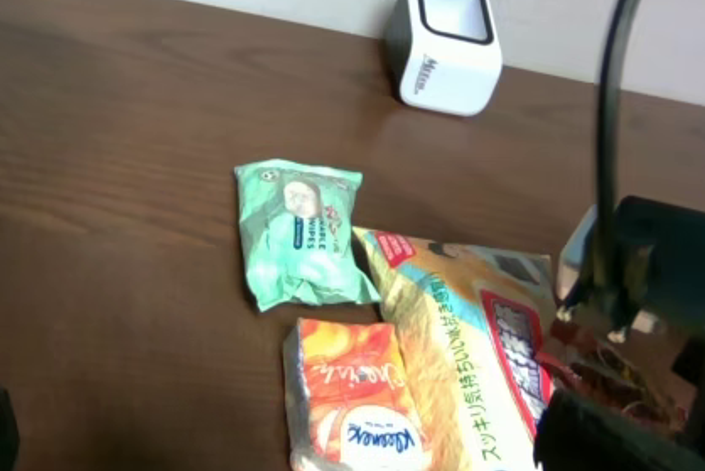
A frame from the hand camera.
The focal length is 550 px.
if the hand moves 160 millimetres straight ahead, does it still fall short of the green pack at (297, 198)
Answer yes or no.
yes

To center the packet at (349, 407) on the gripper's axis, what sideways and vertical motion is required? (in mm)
right: 33 millimetres, down: 101 millimetres

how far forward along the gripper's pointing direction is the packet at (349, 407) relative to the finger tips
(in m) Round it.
about 0.11 metres

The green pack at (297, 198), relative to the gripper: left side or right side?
right

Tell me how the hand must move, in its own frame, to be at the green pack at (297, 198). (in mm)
right: 14 millimetres, down: 53 millimetres, forward: 221 millimetres

